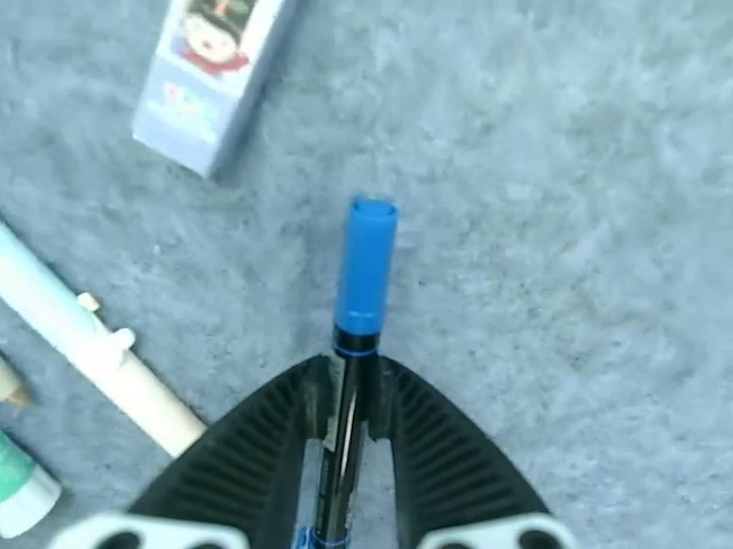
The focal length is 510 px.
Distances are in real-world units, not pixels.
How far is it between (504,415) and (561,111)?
0.279 ft

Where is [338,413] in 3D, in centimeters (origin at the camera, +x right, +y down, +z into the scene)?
(-1.0, 3.3, 12.3)

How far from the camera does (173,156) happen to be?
10.0cm

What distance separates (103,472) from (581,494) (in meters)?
0.151

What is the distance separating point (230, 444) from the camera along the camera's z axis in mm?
95

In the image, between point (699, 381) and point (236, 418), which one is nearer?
point (236, 418)

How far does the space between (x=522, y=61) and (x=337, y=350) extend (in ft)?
0.240

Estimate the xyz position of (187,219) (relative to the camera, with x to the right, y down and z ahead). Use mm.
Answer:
(-46, -13, 123)

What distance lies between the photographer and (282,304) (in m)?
0.133

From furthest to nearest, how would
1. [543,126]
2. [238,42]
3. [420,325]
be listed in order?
1. [420,325]
2. [543,126]
3. [238,42]

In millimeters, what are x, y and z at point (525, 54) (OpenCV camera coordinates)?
(29, -44, 102)

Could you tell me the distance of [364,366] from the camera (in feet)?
0.394

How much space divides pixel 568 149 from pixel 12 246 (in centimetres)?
12.9

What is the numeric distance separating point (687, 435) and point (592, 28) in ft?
0.383

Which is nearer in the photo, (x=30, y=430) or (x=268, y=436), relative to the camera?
(x=268, y=436)

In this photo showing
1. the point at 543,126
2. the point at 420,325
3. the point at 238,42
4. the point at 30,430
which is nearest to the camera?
the point at 238,42

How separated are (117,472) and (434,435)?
0.119 m

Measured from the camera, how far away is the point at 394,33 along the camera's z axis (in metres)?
0.101

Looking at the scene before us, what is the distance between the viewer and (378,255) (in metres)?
0.109

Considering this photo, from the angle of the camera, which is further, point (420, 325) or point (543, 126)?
point (420, 325)

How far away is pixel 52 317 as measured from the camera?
127 millimetres

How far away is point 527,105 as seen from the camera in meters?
0.107

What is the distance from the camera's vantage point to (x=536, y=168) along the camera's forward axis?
0.114 metres
